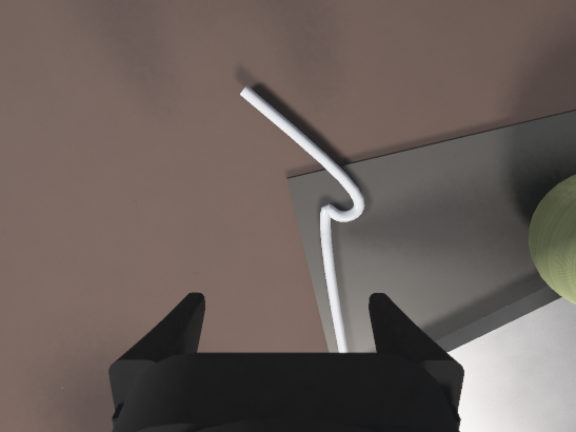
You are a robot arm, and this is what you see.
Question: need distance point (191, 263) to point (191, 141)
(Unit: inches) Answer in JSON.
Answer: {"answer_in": 2.4}

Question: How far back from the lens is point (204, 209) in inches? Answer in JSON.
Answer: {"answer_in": 9.0}

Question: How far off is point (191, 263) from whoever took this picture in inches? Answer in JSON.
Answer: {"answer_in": 9.3}

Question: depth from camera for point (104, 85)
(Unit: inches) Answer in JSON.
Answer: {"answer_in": 8.2}

